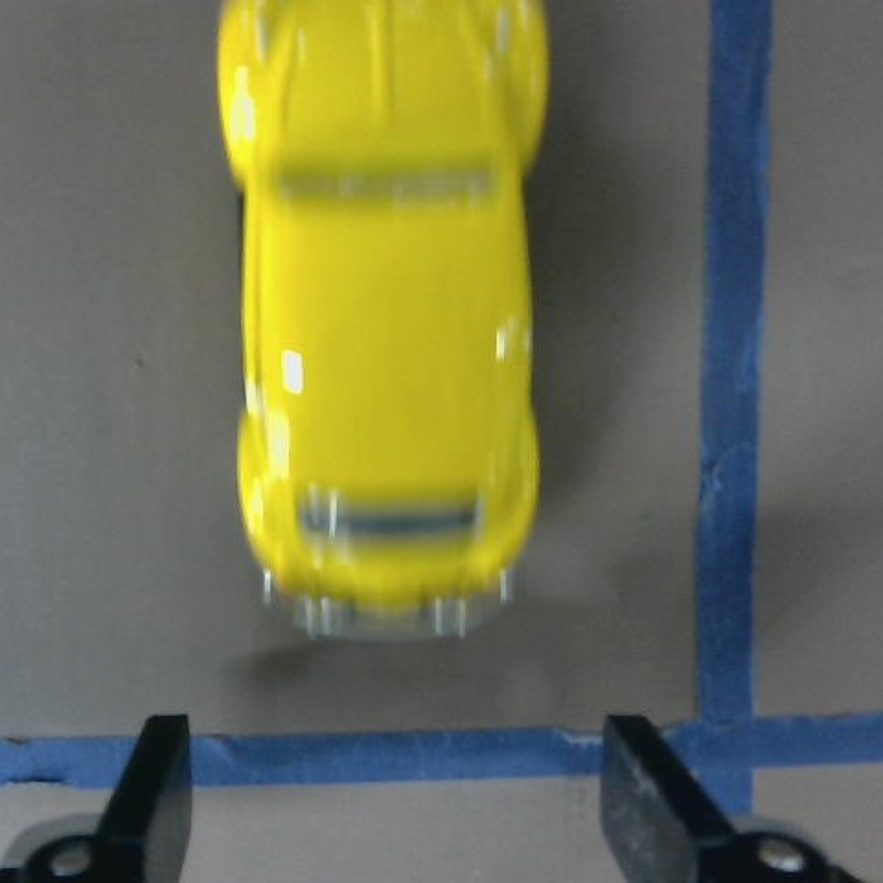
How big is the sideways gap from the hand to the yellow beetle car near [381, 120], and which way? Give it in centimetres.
Left: 0.5 centimetres
